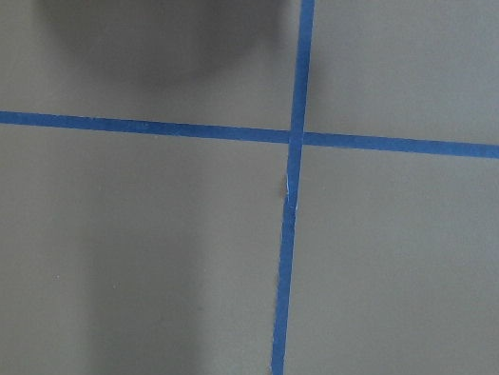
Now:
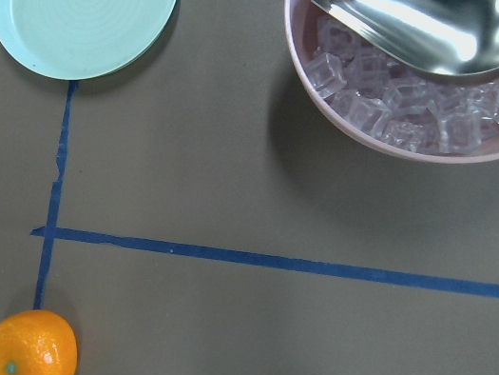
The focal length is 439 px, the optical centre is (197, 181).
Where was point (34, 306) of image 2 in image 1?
out of view
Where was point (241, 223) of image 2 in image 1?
[9, 82]
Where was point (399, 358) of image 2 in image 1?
[163, 204]
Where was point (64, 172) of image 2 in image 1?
out of view
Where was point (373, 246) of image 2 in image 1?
[137, 97]
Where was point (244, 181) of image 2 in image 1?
[11, 38]
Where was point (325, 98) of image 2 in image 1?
out of view
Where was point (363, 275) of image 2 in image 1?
[128, 127]
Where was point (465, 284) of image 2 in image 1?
[223, 128]
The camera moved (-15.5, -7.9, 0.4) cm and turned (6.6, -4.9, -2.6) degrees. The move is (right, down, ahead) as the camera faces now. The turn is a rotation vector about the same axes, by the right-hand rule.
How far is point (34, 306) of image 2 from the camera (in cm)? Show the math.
In image 1: out of view, so can't triangulate
Depth ≈ 39.2 cm
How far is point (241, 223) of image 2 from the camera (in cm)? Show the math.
In image 1: (9, 82)
Lens distortion: small
Without the rotation = (9, 82) rotated by (-6.6, 4.9, 2.6) degrees = (58, 129)
Shift in x = 58 - 241 = -183 px
Pixels from centre = 58 - 197 = -139 px
Depth = (focal length × move right - pixels from centre × move ahead) / shift = (439 × (-15.5) - (-139) × 0.4) / (-183) = (-6804.5 - (-55.6)) / (-183) = -6748.9 / (-183) = 36.9 cm
